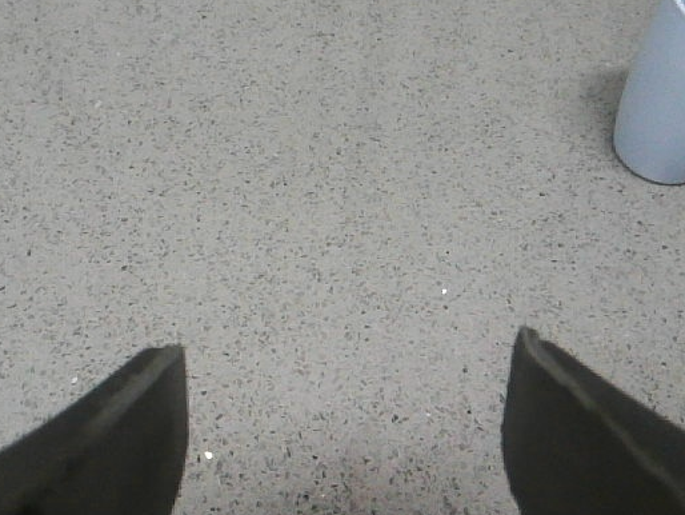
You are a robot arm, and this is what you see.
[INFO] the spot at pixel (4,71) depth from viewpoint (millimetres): 396
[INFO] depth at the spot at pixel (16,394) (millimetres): 293
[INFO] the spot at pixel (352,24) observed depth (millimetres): 432
